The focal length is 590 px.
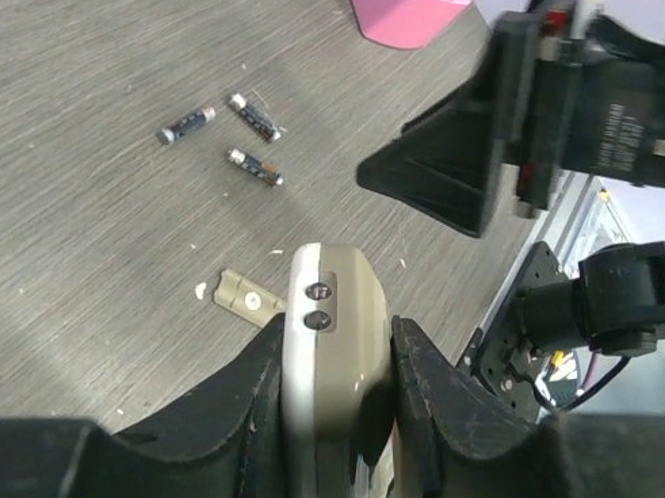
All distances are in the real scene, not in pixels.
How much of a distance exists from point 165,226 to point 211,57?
13.2cm

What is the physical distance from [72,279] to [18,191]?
2.05 inches

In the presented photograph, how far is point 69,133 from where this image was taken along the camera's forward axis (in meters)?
0.328

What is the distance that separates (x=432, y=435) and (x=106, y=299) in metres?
0.279

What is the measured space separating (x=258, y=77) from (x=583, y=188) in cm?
47.9

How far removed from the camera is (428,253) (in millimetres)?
503

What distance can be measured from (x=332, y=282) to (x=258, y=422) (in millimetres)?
42

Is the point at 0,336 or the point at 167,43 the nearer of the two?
the point at 0,336

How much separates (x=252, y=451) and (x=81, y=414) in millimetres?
251

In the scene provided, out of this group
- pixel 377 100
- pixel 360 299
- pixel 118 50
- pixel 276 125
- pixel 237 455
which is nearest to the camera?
pixel 237 455

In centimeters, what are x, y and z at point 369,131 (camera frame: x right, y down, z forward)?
(3.1, -9.9, 49.4)

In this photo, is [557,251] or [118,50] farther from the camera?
[557,251]

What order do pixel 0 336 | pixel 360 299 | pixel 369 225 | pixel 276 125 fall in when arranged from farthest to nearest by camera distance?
1. pixel 369 225
2. pixel 276 125
3. pixel 0 336
4. pixel 360 299

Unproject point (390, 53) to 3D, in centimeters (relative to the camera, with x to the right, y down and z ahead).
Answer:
(5.5, -18.2, 54.5)

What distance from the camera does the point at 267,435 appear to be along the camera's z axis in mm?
90

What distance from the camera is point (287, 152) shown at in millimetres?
429

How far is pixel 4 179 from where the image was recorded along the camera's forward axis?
300 mm

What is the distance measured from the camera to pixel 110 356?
310 mm

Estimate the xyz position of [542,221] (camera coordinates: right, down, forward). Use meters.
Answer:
(0.234, -0.031, 0.644)

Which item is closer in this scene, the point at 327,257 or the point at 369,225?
the point at 327,257

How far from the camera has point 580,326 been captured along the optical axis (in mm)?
502

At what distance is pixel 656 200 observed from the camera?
2.429 ft

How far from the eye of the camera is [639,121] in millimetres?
241
